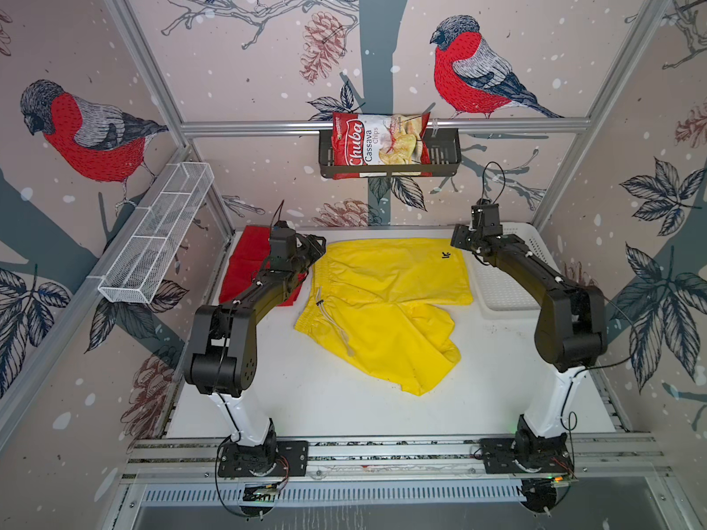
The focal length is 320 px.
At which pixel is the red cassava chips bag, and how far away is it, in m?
(359, 140), 0.907 m
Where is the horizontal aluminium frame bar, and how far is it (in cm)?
(505, 124), 96.0 cm
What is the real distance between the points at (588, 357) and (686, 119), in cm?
56.3
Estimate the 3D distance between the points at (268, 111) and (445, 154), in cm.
54.1
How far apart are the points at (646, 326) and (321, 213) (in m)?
1.037
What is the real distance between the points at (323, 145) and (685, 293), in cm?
93.6
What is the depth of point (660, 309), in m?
0.746
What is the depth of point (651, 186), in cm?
75.8
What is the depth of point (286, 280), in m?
0.717
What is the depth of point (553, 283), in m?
0.564
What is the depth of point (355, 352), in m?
0.898
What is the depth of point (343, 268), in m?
1.086
